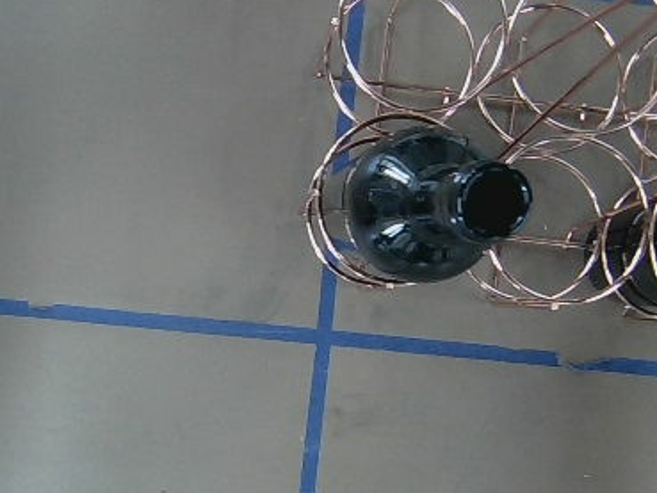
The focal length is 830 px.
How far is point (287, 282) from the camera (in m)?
0.53
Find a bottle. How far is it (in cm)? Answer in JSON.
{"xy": [460, 212], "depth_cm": 28.0}
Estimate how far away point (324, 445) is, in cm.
53.6
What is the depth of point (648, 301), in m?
0.48
